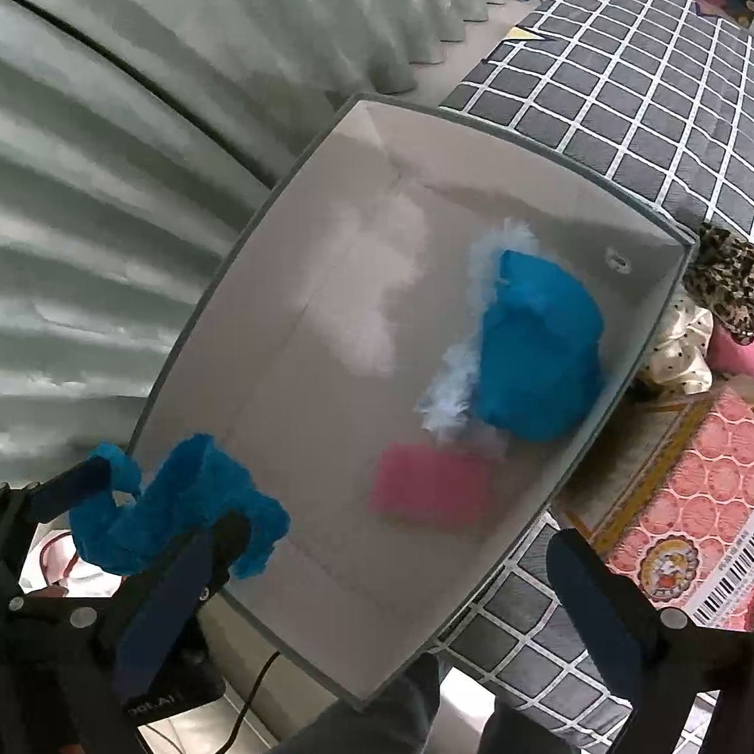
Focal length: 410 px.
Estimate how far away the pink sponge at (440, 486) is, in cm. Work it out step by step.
Actual size ≈ 7.2 cm
Endpoints: (376, 476), (489, 495)
Size in pixels = √((489 - 376)² + (495 - 476)²) = 115 px
Distance from the camera = focal length × actual size / size in pixels = 410 × 7.2 / 115 = 25.7 cm
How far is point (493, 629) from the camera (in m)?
0.239
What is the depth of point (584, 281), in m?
0.228
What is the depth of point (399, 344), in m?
0.268
